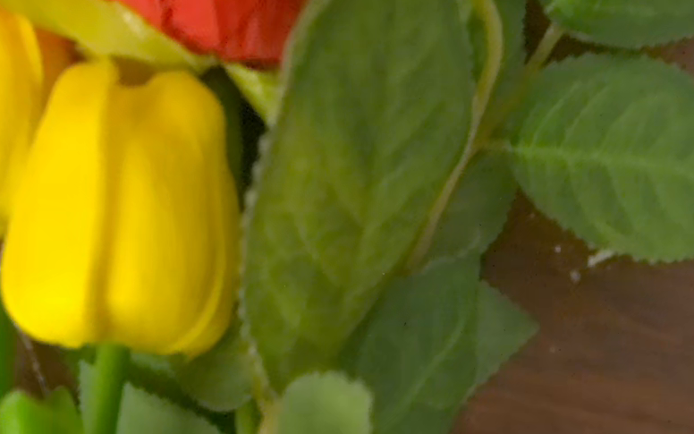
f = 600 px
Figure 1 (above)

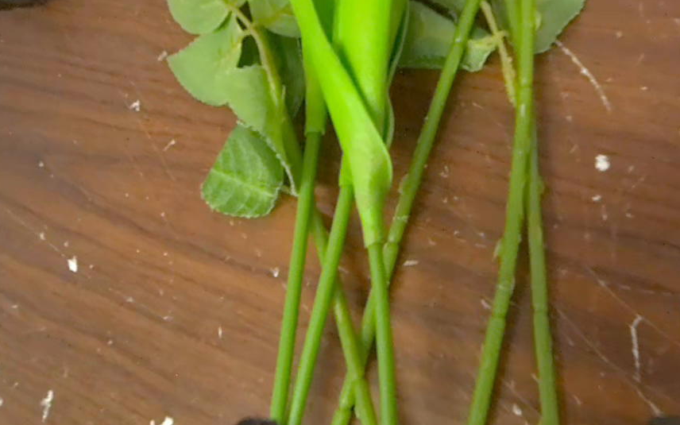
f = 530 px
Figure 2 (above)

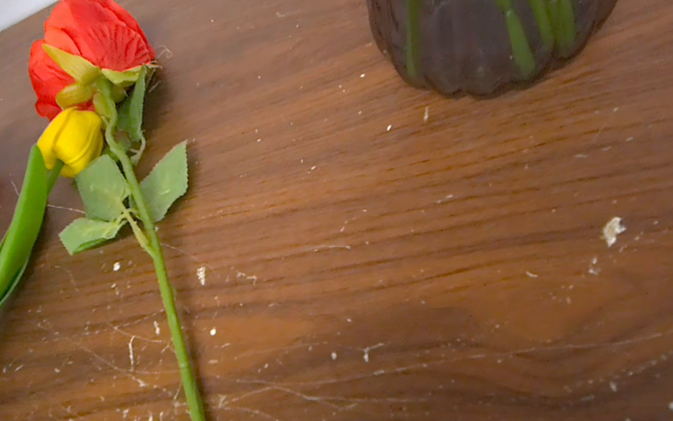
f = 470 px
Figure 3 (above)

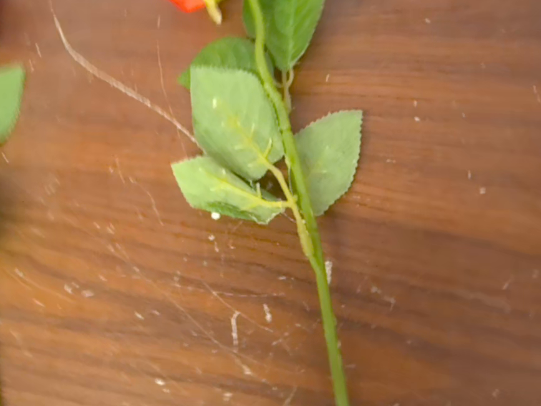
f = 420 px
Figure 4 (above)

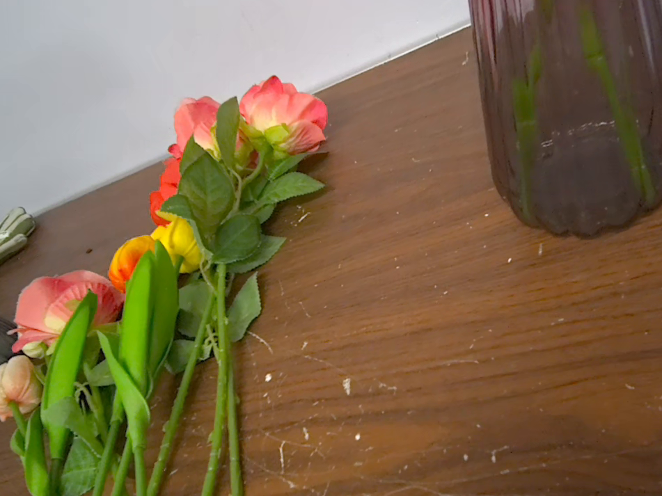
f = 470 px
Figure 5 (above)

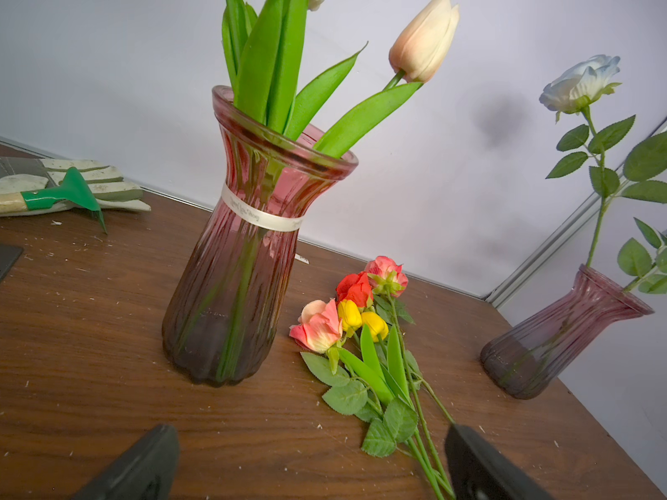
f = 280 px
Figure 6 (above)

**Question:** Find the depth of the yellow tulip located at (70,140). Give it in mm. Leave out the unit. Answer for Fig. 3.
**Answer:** 279

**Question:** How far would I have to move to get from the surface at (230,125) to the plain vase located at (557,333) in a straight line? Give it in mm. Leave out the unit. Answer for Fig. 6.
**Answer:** 542

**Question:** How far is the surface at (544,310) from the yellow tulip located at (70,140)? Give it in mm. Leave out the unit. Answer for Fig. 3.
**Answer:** 272

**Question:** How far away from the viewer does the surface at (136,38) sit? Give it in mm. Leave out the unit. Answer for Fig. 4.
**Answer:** 245

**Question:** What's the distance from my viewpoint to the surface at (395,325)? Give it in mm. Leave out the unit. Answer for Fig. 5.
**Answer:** 271

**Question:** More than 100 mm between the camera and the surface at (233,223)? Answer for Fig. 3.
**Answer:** Yes.

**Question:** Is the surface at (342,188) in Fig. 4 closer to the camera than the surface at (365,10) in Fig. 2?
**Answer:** No.

